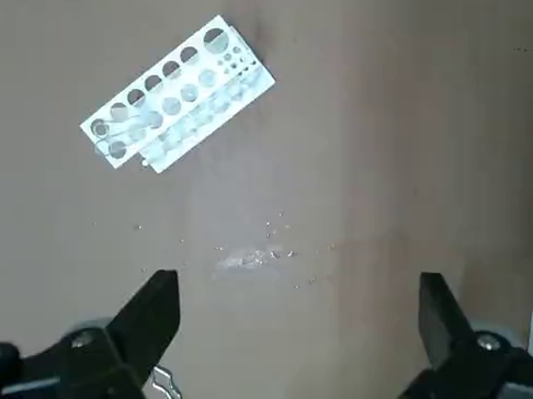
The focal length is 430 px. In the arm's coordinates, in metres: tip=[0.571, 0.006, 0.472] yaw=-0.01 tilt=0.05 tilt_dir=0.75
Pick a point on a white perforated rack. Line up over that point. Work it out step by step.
White perforated rack: at (211, 76)
Spot straight below the gripper: (313, 146)
Offset right in the image ≈ -0.122 m
Offset up in the image ≈ 0.097 m
Image right, in the arm's axes = (cos(yaw), sin(yaw)) = (cos(-0.01), sin(-0.01)) = (1.000, -0.010)
Image up, in the arm's axes = (-sin(yaw), cos(yaw)) = (0.010, 1.000)
Move = offset right · image right + offset up · image up = -0.122 · (1.000, -0.010) + 0.097 · (0.010, 1.000) = (-0.121, 0.098) m
Goal = tip + move = (0.571, 0.006) + (-0.121, 0.098) = (0.450, 0.104) m
Length of the move = √((-0.121)² + 0.098²) = 0.156 m
Lined up before moving (within 0.02 m)? 0.156 ≥ 0.02, so no
